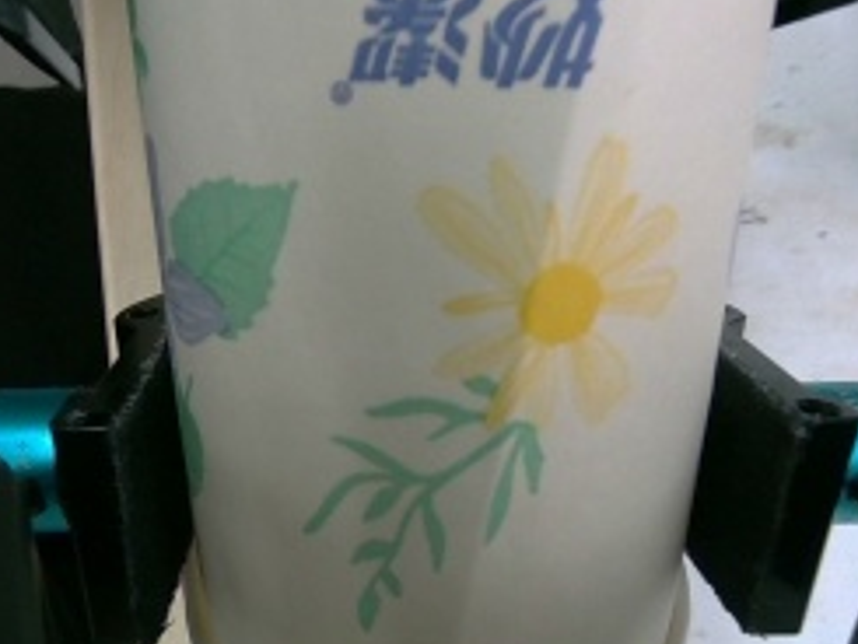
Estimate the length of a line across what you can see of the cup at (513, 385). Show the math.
True size ≈ 5.5 cm
Opposite edges: (176, 385), (712, 385)
Size in pixels = 712 - 176 = 536 px
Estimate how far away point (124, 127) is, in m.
0.211
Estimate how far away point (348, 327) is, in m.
0.066
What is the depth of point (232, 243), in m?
0.067
